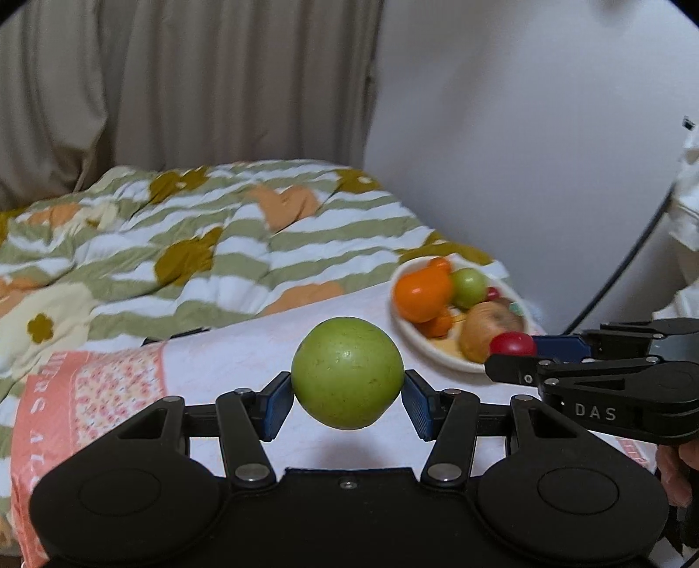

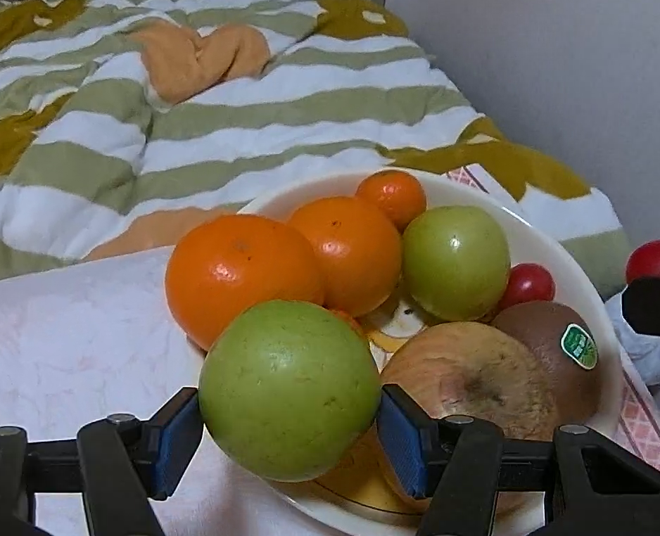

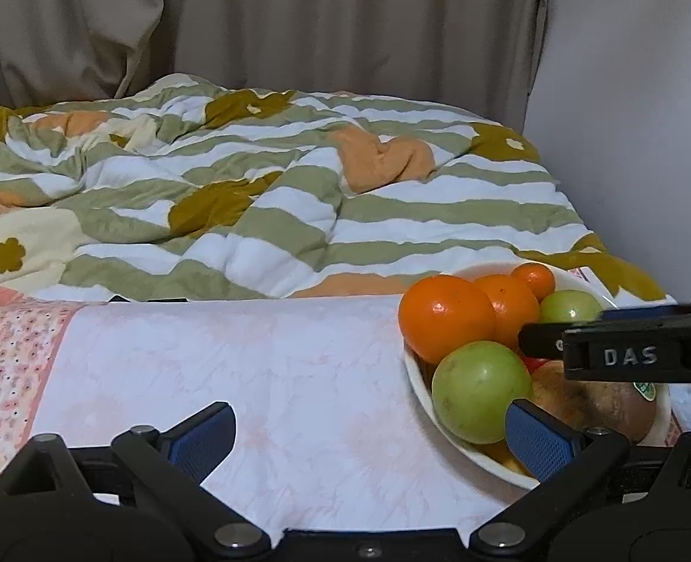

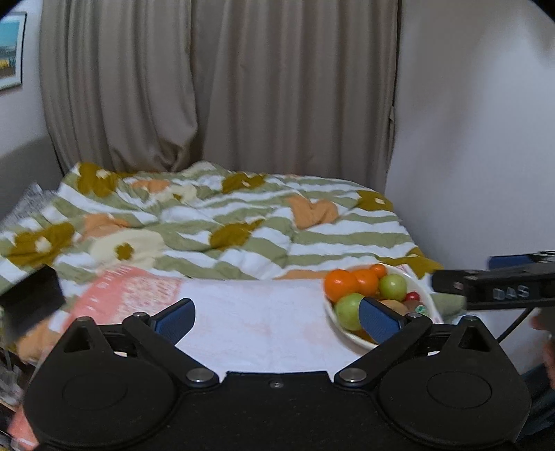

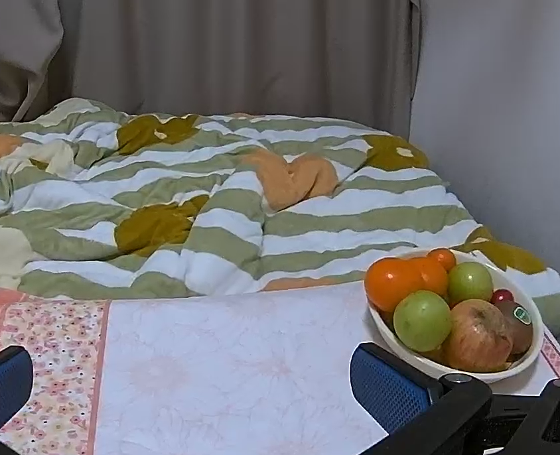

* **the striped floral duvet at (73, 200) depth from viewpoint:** 95 cm
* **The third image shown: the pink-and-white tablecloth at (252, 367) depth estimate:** 29 cm
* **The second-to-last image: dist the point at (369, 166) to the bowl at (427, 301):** 126 cm
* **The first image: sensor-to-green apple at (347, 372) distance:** 13 cm
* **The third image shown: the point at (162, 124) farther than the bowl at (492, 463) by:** 74 cm
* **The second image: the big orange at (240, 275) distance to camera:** 18 cm
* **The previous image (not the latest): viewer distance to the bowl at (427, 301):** 40 cm
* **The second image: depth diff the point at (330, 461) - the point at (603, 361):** -9 cm
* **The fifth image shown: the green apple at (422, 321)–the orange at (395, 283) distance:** 5 cm
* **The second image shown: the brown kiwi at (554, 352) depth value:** 21 cm
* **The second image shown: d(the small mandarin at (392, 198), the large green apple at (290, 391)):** 15 cm
